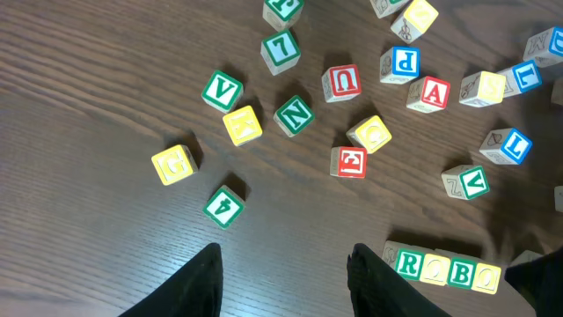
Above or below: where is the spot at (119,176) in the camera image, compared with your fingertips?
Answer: above
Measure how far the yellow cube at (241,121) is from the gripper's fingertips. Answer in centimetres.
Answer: 19.7
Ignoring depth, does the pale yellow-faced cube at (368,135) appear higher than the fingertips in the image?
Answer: yes
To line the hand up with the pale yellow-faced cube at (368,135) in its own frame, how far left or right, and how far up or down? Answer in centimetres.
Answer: right: 8.6 and down: 3.4
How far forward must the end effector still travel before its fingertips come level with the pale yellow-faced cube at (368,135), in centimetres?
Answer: 20.1
